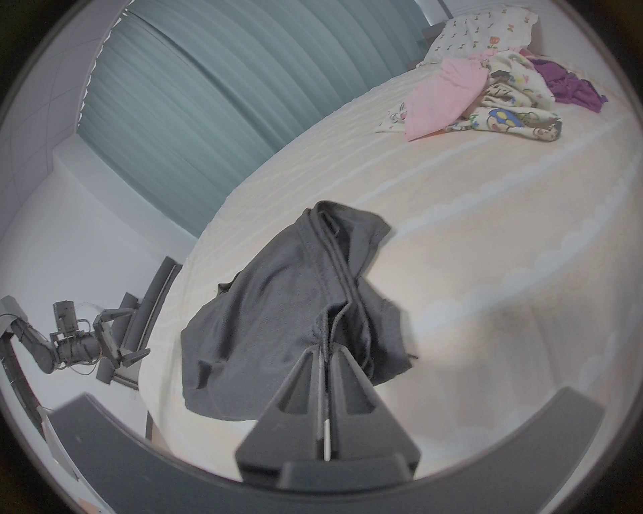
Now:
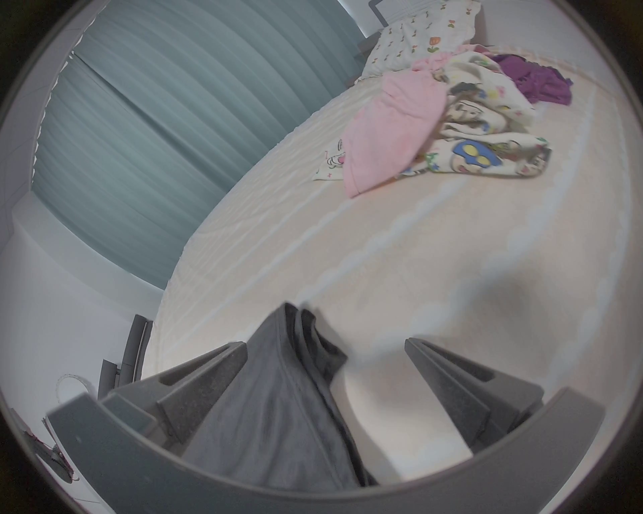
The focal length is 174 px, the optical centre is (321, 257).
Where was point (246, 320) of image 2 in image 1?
hidden
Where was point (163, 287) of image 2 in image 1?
[200, 232]
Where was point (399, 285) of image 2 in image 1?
[443, 184]
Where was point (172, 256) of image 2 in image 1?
[212, 207]
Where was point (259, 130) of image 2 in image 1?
[317, 98]
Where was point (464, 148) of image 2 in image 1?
[497, 113]
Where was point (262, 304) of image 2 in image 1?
hidden
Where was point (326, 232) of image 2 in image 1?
[385, 161]
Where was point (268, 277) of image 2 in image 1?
[328, 192]
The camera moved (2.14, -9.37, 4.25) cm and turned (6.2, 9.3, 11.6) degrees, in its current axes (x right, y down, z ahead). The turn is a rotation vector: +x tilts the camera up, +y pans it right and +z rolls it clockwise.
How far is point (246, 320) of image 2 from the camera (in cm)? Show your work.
Match in image 1: hidden, so can't triangulate
Depth ≈ 20.5 cm
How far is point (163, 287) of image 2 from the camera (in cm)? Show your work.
Match in image 1: (200, 232)
Lens distortion: too large to triangulate
Depth ≈ 178.0 cm
